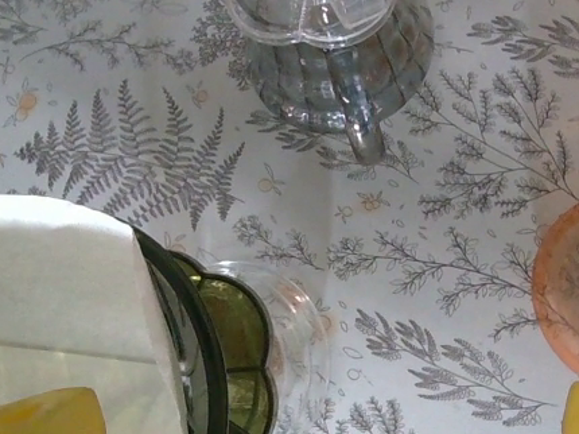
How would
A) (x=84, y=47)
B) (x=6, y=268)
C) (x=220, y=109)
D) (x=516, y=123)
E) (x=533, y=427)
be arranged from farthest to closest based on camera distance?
(x=84, y=47), (x=220, y=109), (x=516, y=123), (x=533, y=427), (x=6, y=268)

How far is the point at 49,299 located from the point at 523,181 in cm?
24.1

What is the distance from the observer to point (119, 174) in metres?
0.34

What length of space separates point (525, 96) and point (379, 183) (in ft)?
0.32

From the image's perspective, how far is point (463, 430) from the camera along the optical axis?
0.27 m

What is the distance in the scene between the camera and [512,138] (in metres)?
0.29

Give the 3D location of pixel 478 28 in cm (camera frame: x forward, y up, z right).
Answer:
(30.3, 11.2, 11.3)

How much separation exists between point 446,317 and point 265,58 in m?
0.17

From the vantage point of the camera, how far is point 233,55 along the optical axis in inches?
13.29

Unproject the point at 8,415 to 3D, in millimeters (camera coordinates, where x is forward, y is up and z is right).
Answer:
(83, -30, -43)

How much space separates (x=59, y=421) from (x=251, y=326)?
11.2cm

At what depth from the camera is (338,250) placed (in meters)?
0.30

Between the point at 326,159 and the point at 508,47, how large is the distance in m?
0.12

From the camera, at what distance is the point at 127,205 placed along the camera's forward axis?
1.103 feet

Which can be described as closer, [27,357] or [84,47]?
[27,357]

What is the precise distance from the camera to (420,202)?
0.29m

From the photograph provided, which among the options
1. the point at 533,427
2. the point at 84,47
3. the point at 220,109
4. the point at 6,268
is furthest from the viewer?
the point at 84,47

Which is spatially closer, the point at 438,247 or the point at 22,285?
the point at 22,285

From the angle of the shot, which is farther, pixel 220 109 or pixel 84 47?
pixel 84 47

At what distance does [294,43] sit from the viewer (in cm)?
24.0

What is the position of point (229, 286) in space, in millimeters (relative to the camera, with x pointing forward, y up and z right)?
(203, -26, -23)

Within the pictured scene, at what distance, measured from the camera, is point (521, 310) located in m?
0.27

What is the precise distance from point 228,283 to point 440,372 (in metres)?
0.14
